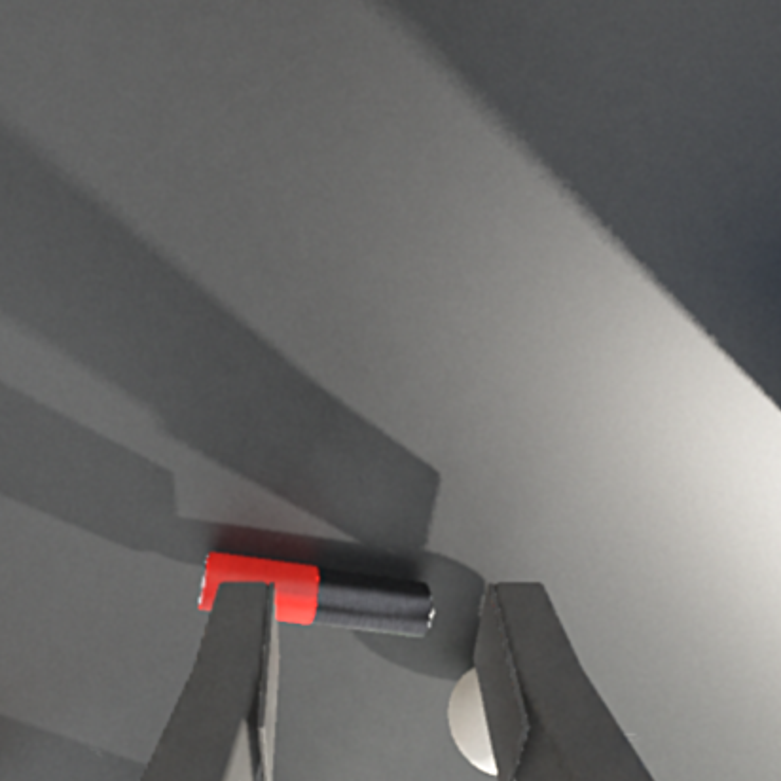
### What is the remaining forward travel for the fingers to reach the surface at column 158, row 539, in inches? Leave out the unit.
0.5

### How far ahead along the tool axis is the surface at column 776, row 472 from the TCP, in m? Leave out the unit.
0.013

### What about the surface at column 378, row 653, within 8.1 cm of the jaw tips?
Yes.

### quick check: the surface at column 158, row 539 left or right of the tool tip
left

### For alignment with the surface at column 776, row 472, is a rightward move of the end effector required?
Yes.

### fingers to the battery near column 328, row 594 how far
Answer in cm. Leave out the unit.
1.0

